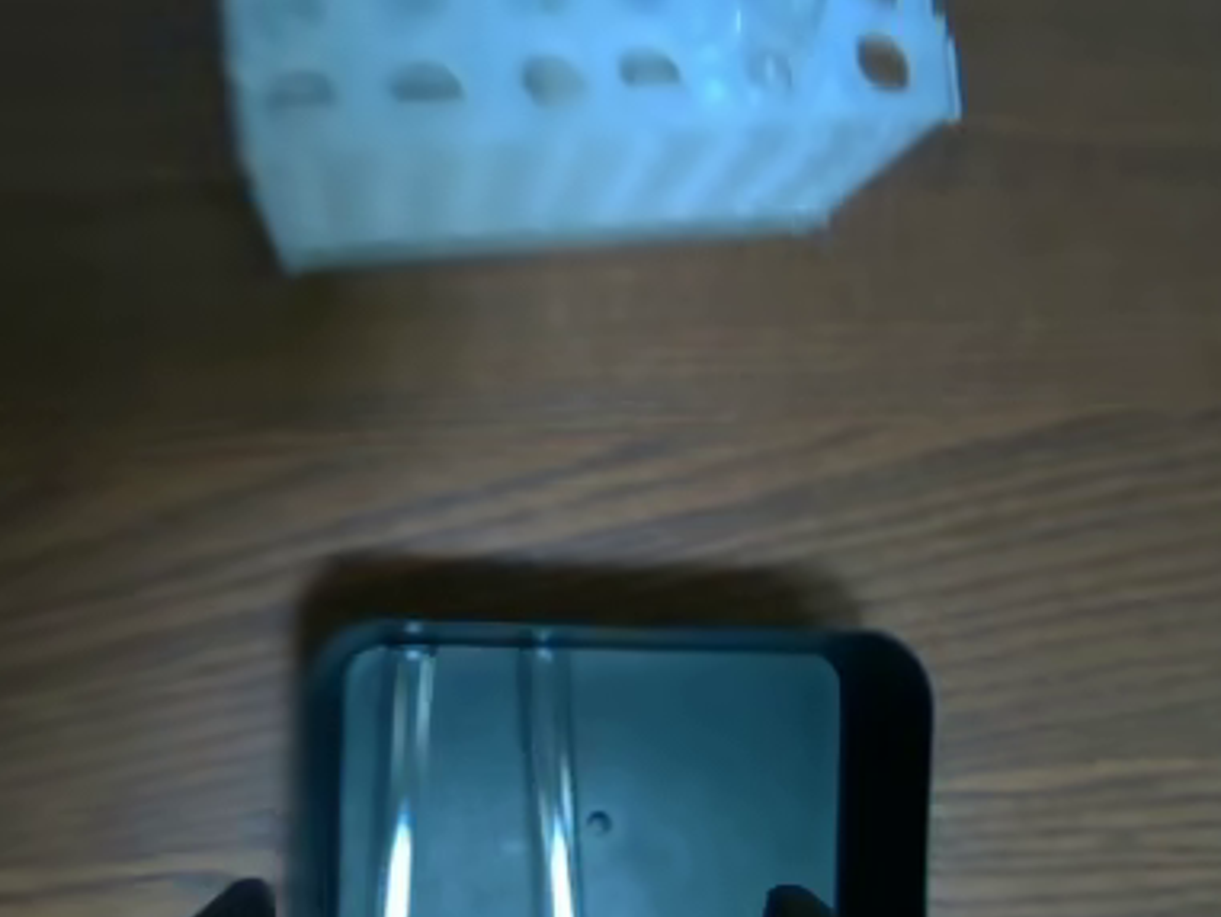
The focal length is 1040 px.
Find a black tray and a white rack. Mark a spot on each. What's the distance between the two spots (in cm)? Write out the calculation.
Black tray: pixel (889, 825), depth ~ 32.0 cm
White rack: pixel (565, 161), depth ~ 28.9 cm
Gap in the image plane ~ 21.8 cm
Depth gap = 32.0 - 28.9 = 3.1 cm
Distance = sqrt(gap in the image plane**2 + depth gap**2) = sqrt(21.8**2 + 3.1**2) = 22.0 cm
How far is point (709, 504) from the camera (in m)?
0.345
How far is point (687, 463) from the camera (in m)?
0.345
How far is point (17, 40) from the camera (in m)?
0.325
